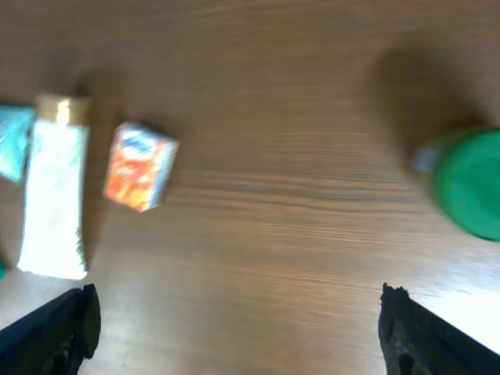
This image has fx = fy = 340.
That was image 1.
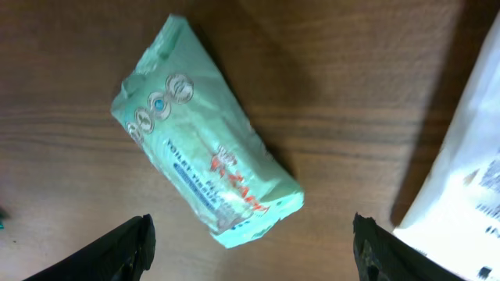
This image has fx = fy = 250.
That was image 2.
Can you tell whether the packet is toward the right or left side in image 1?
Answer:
left
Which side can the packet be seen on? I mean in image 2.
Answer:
right
